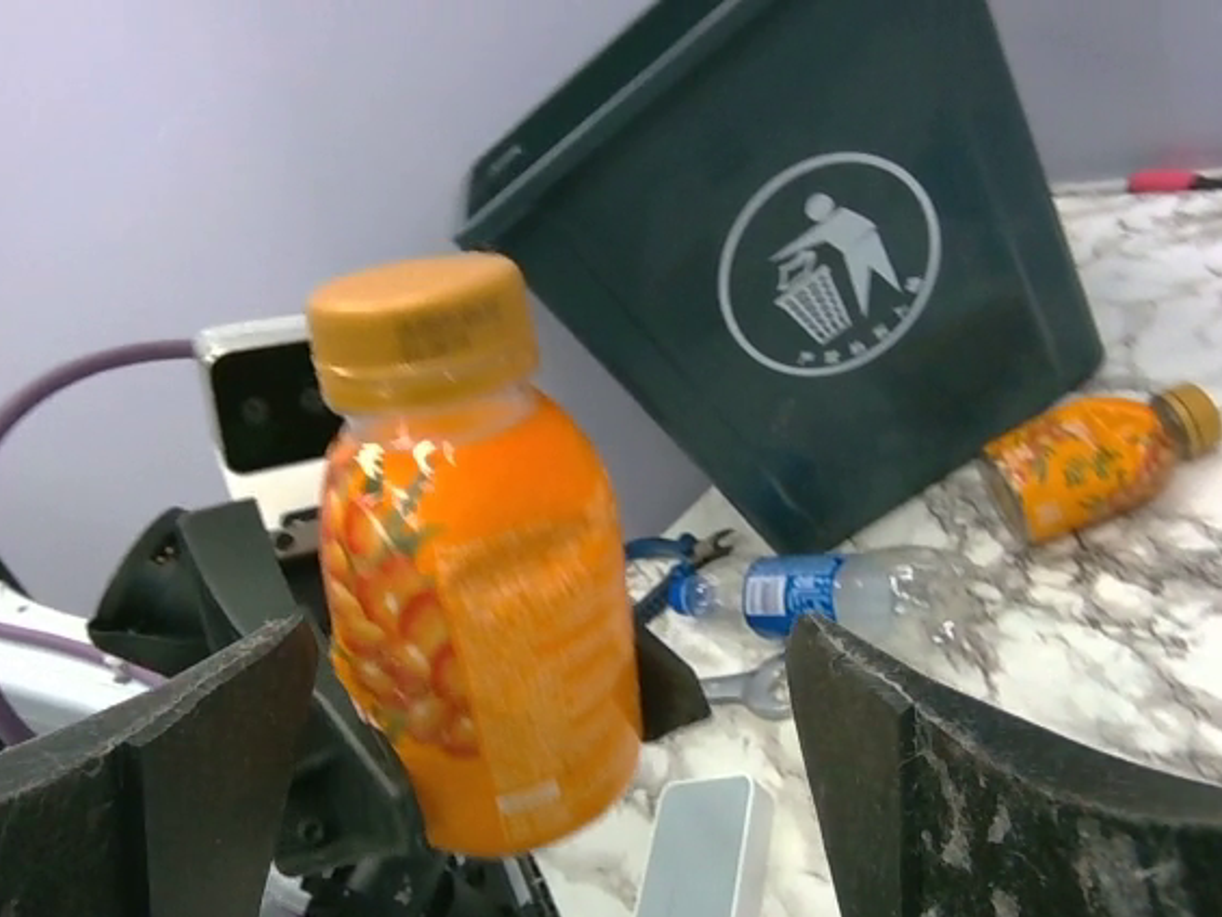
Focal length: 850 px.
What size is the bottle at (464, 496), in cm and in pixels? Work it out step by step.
Real span ≈ 11.4 cm
Edge pixels: (437, 259), (506, 852)
Span in pixels = √((506 − 437)² + (852 − 259)²) = 597 px
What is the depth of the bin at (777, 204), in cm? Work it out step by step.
Real span ≈ 26.8 cm
Edge pixels: (637, 396), (1007, 71)
Span in pixels = √((1007 − 637)² + (396 − 71)²) = 492 px
Distance from the camera = focal length × real span ÷ span in pixels = 850 × 26.8 ÷ 492 = 46.3 cm
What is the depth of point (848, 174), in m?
0.465
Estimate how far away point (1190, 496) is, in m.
0.465
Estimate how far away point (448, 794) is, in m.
0.164
